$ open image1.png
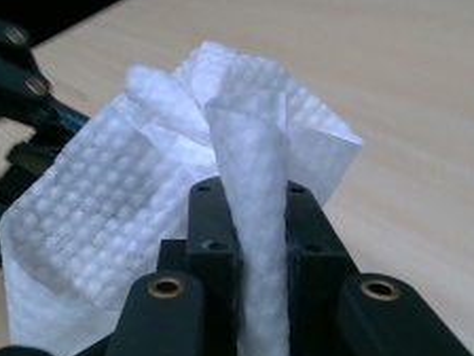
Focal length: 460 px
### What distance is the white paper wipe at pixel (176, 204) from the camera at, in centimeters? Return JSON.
{"value_cm": 11.0}

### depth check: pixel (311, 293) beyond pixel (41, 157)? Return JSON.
{"value": false}

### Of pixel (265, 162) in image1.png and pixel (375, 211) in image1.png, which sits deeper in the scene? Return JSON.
{"value": "pixel (375, 211) in image1.png"}

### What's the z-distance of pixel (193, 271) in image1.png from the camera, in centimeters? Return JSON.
{"value_cm": 7.5}

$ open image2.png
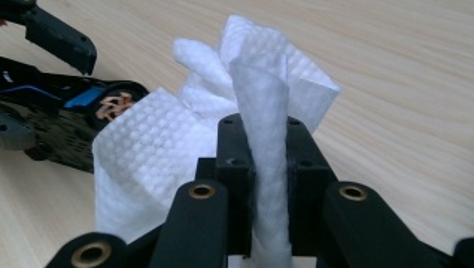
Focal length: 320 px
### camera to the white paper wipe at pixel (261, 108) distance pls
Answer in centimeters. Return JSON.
{"value_cm": 8.6}

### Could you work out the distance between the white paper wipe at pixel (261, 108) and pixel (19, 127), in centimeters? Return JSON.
{"value_cm": 11.3}

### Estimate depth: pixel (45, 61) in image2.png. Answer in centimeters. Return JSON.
{"value_cm": 27.4}

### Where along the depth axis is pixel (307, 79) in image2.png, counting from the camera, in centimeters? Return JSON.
{"value_cm": 11.3}

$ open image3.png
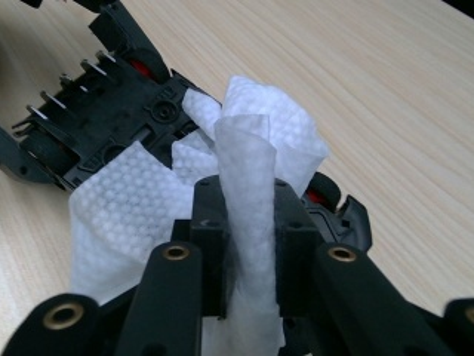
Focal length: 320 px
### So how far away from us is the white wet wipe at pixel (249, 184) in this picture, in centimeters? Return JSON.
{"value_cm": 8.0}

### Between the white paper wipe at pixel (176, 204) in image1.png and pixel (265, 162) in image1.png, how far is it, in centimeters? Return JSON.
{"value_cm": 3.3}

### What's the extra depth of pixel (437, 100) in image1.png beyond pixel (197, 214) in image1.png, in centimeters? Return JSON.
{"value_cm": 19.1}

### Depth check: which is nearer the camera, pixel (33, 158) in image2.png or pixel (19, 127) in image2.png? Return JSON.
{"value": "pixel (19, 127) in image2.png"}

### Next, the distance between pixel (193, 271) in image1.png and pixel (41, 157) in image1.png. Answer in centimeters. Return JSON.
{"value_cm": 9.1}

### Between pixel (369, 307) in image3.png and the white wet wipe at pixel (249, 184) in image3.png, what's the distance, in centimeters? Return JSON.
{"value_cm": 3.7}

